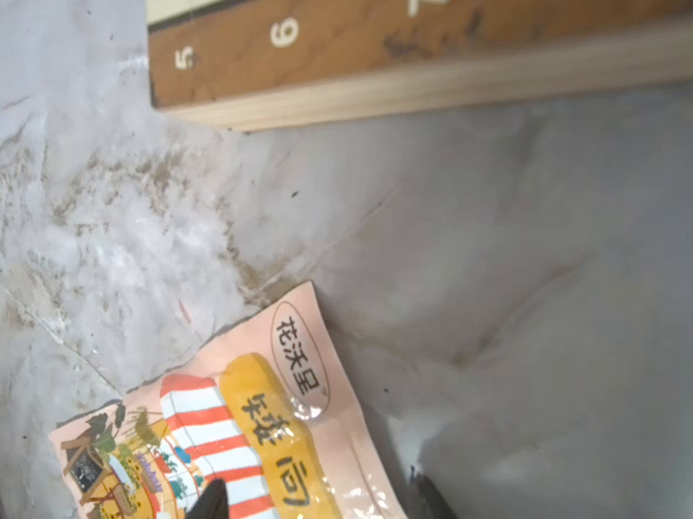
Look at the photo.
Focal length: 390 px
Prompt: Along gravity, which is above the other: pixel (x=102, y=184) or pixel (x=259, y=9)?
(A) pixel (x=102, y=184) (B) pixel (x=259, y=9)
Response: (B) pixel (x=259, y=9)

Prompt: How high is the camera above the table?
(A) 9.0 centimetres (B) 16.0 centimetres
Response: (A) 9.0 centimetres

